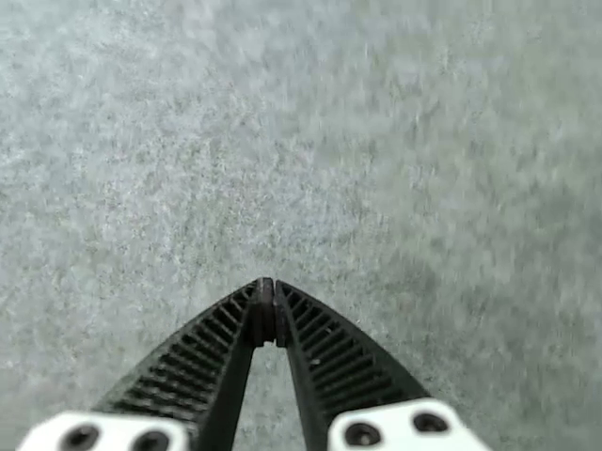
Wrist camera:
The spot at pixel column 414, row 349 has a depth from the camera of 19.3 cm.
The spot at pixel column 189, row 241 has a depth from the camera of 22.4 cm.
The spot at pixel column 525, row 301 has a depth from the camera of 19.2 cm.
